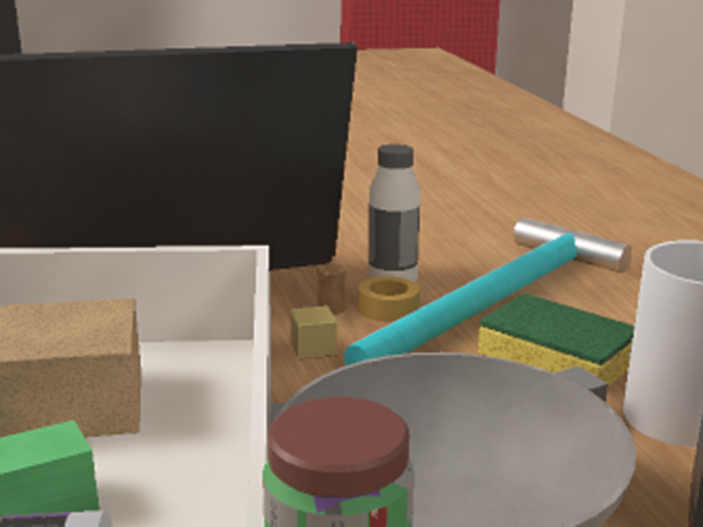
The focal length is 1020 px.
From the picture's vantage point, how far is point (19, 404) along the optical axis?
62.4 cm

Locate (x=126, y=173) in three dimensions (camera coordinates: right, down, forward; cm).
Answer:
(-17.3, -6.9, 80.6)

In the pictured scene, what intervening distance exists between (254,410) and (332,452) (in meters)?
0.145

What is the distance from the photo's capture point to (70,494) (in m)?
0.556

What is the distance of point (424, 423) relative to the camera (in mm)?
624

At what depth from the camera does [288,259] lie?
2.977 ft

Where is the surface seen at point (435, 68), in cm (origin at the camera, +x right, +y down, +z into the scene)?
(14.5, -33.4, 177.3)

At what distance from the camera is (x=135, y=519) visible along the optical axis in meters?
0.560

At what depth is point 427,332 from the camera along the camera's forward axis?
2.486ft

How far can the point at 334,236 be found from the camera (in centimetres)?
90.8

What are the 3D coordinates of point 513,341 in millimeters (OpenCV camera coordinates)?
(117, 56, 731)

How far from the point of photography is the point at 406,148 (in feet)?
2.812

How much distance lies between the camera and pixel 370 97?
155.2 cm
